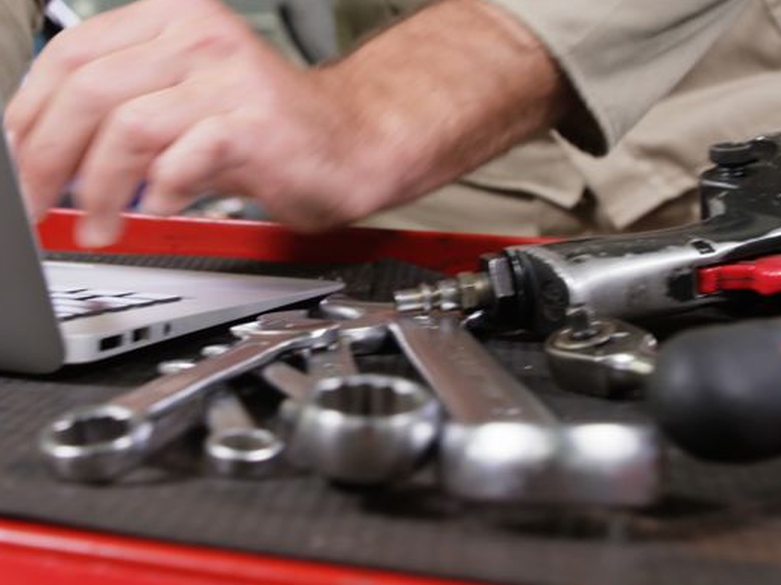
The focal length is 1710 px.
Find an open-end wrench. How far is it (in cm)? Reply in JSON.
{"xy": [164, 405], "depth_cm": 57.5}
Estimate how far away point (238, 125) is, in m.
0.674
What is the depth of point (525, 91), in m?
0.807
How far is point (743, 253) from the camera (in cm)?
74.1
